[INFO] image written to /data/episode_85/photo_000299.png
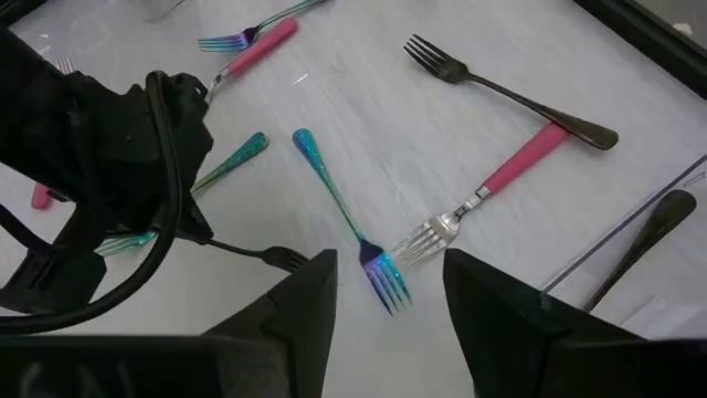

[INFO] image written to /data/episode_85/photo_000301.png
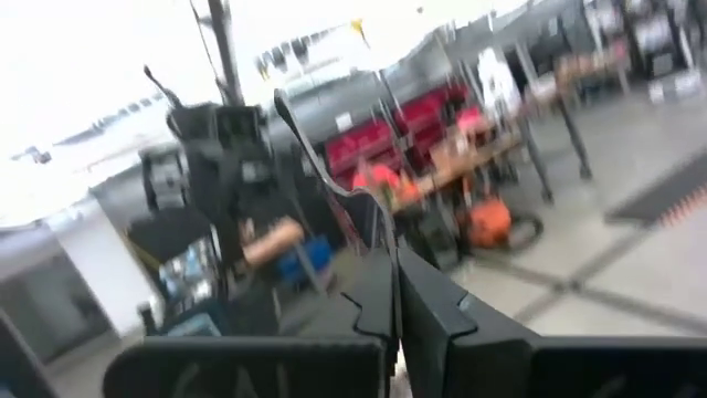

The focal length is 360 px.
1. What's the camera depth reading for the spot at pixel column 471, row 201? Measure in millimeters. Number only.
3283
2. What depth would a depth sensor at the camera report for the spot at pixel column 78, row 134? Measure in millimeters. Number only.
3758
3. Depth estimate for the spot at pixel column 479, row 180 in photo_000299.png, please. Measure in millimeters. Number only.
317
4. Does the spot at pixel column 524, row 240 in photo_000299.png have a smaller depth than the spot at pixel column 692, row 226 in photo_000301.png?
Yes
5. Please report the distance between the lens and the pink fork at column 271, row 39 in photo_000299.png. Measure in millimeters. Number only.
406
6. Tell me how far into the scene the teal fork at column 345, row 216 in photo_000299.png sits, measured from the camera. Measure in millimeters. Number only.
331
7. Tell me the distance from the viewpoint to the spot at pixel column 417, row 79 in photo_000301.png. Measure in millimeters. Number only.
4770
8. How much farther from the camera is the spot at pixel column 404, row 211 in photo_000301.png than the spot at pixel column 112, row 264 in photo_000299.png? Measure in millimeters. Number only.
3024
